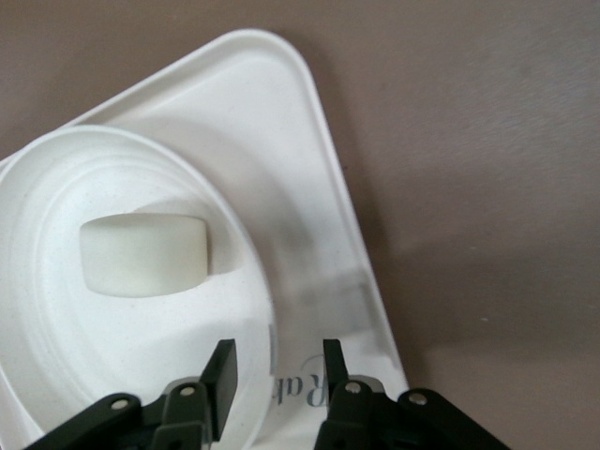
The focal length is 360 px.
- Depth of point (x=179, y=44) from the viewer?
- around 18.9 cm
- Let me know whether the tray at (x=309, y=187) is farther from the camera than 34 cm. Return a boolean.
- false
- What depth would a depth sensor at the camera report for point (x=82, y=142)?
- around 19.0 cm
